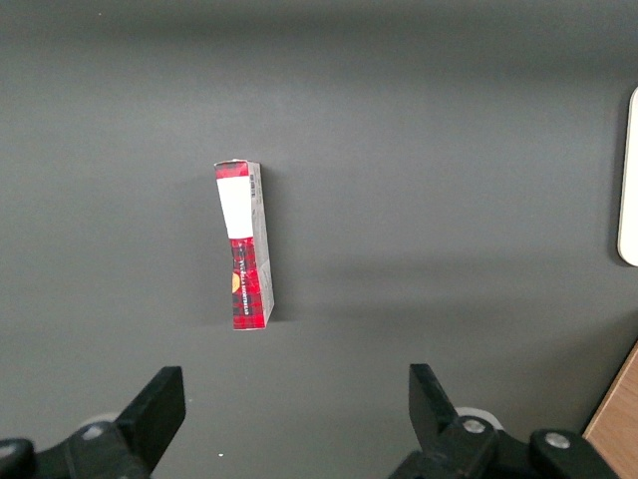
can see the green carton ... No
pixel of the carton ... (246, 246)
